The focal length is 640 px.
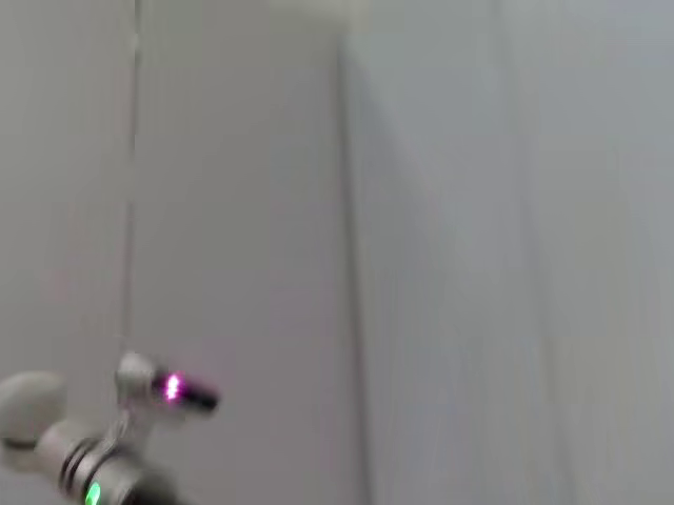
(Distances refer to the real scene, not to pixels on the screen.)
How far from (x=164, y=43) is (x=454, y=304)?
23.94 inches

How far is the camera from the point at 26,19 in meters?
0.93

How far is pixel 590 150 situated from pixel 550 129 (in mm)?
65

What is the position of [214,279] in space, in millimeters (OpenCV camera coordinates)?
(-197, 38, 965)

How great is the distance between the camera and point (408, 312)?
0.94m

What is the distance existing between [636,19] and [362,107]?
57.2 centimetres

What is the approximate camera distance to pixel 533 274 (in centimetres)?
69.8

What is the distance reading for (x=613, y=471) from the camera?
0.59 m

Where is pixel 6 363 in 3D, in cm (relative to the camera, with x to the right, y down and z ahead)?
(-43.4, 14.1, 82.9)

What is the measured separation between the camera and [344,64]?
1.15m

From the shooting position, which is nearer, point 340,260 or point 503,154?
point 503,154

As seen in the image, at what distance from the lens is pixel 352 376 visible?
102.6cm

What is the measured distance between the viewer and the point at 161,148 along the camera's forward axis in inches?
38.28

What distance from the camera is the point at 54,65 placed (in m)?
0.93

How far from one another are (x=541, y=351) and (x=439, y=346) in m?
0.20

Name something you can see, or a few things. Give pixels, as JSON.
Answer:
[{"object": "pink light", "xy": [169, 389]}]

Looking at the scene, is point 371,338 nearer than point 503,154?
No
